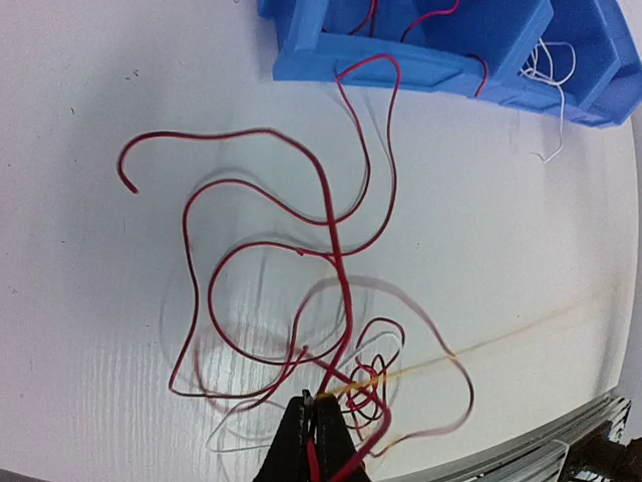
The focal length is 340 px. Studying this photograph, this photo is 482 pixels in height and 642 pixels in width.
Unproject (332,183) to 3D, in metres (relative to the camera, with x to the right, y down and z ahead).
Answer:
(0.013, -0.033, 0.211)

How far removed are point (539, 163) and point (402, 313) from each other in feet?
0.757

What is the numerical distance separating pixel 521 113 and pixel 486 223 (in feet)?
0.448

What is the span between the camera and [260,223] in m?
0.194

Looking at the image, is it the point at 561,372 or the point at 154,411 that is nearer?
the point at 154,411

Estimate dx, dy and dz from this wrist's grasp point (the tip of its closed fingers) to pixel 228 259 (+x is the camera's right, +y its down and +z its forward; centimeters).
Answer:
(-4.6, -3.9, 9.4)

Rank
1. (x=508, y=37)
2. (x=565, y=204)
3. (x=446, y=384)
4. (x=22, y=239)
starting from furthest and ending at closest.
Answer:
(x=565, y=204) → (x=446, y=384) → (x=508, y=37) → (x=22, y=239)

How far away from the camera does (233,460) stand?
184mm

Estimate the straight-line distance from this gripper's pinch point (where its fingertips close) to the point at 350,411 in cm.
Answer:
14.2

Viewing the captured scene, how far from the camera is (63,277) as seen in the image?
15.2 cm

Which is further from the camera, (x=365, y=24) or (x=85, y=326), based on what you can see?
(x=365, y=24)

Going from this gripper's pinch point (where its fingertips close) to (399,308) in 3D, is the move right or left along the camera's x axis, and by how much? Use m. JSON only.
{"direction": "right", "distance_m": 0.061}

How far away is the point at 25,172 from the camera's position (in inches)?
5.62

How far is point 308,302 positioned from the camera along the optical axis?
0.669ft

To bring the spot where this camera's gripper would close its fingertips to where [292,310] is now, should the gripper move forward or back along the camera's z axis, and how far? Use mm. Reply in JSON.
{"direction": "forward", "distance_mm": 107}

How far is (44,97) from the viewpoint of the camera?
145 mm

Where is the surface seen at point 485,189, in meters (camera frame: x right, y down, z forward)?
(0.147, -0.039, 0.263)

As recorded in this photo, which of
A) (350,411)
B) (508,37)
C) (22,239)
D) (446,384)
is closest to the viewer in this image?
(22,239)

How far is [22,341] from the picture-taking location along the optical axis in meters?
0.140

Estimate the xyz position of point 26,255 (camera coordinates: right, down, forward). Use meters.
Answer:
(-0.158, 0.011, 0.143)

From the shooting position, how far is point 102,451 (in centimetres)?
15.3

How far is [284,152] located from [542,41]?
302 millimetres

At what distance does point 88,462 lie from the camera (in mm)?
149

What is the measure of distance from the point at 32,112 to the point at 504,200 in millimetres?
361

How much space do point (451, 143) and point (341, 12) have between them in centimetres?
13.2

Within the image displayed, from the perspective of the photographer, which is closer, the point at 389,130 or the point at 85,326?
the point at 85,326

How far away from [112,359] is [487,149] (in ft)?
1.050
